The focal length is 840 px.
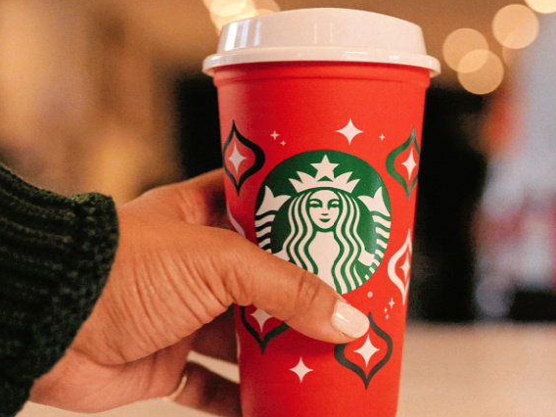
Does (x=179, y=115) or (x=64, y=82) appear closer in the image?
(x=64, y=82)

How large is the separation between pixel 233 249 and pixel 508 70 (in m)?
9.52

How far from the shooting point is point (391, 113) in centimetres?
58

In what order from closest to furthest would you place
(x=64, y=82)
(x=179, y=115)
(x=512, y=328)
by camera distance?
(x=512, y=328), (x=64, y=82), (x=179, y=115)

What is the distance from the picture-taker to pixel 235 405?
27.1 inches

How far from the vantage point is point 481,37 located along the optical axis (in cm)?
844

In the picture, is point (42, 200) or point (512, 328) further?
point (512, 328)

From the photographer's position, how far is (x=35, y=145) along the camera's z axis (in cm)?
633

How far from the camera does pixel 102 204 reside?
21.5 inches

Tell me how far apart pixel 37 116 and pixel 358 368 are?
20.1 feet

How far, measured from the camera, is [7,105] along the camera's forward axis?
242 inches

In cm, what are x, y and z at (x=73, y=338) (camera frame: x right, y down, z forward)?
(-12, 8, 52)

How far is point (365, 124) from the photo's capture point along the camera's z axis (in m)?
0.57

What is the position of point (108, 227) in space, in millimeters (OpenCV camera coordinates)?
(-105, 12, 532)

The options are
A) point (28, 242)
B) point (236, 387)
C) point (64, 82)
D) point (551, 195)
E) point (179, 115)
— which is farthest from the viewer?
point (179, 115)

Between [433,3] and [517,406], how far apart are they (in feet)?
23.3

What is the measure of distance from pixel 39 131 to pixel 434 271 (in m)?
3.15

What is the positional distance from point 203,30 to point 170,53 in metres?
1.10

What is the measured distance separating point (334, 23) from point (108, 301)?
0.78 ft

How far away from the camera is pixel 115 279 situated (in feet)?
1.76

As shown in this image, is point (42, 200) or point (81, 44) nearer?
point (42, 200)

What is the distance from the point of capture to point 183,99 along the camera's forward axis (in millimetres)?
11368

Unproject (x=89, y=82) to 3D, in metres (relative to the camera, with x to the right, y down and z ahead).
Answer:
(-1.56, -1.05, 7.10)
